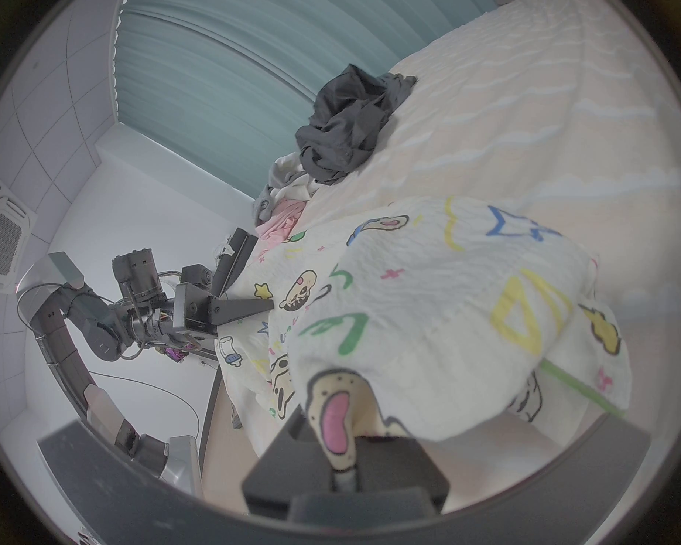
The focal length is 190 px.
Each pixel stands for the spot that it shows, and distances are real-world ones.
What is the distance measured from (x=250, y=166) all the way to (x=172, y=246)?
129.3cm

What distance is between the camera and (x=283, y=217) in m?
0.491

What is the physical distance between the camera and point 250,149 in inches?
63.12

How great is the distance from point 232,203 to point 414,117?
2.492 metres

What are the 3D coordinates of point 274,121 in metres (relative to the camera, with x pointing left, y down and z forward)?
(0.560, -1.280, 1.311)

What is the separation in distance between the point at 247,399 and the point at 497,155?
0.483 m

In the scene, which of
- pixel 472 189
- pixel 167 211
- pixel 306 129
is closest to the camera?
pixel 472 189

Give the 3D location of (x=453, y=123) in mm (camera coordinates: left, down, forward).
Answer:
(-141, -183, 177)

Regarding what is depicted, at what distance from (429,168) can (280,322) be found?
0.241 m

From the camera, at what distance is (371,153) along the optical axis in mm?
320

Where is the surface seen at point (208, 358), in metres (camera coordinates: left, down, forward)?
(1.651, 1.084, 1.982)

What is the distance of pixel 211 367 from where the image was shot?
1976 mm

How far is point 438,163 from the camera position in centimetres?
17.4

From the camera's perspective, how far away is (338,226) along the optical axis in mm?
219

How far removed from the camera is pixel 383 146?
0.298 m

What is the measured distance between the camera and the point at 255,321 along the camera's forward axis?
194mm

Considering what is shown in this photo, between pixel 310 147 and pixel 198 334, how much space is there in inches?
15.39

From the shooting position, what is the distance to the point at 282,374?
0.161m

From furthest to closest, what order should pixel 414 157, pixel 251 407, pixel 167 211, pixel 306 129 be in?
1. pixel 167 211
2. pixel 306 129
3. pixel 251 407
4. pixel 414 157

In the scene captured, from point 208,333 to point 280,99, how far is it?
67.62 inches

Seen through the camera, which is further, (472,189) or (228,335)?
(228,335)

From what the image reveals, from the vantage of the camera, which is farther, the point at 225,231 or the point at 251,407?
the point at 225,231

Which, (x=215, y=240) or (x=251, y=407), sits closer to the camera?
(x=251, y=407)
